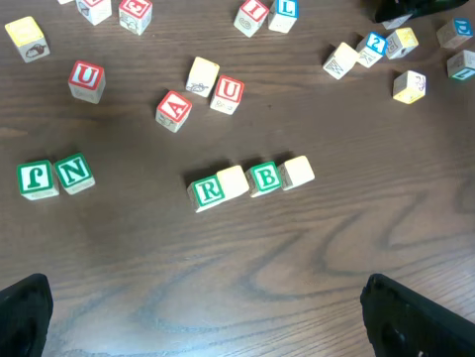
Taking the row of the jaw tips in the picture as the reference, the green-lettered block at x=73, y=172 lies above it.
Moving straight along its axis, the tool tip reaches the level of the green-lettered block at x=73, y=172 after 216 millimeters.
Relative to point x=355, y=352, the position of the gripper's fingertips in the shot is higher.
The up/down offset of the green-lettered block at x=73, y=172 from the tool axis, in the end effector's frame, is 61 millimeters down.
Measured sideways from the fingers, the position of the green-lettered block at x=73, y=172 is 128 millimeters to the left.
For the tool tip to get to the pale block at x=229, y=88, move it 29 millimeters to the right, 1 millimeter up and 314 millimeters forward.
